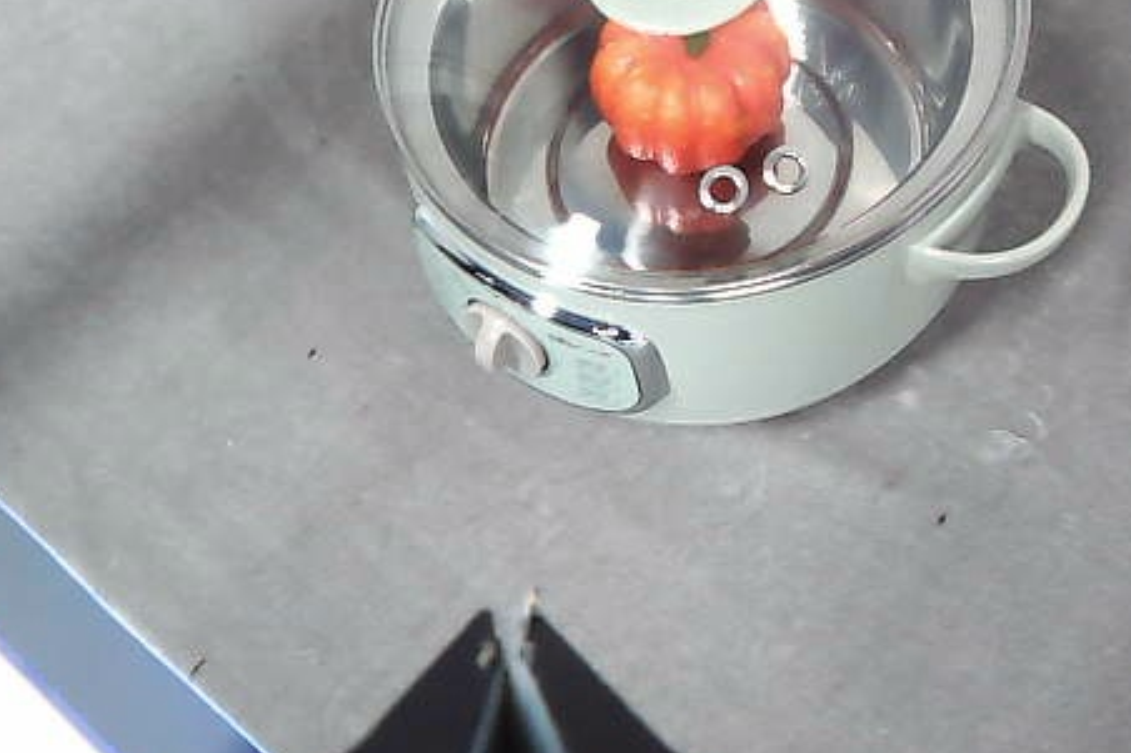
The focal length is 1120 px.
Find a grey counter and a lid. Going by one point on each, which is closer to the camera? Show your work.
Grey counter: at (141, 278), depth ≈ 59.1 cm
Lid: at (867, 3), depth ≈ 47.1 cm
Depths: 47.1 < 59.1
Answer: lid
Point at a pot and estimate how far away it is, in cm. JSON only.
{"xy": [726, 201], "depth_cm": 48.6}
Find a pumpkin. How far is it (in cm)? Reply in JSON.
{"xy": [689, 76], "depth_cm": 44.4}
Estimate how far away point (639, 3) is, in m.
0.396
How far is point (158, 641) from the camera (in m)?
0.514
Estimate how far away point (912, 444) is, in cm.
48.6
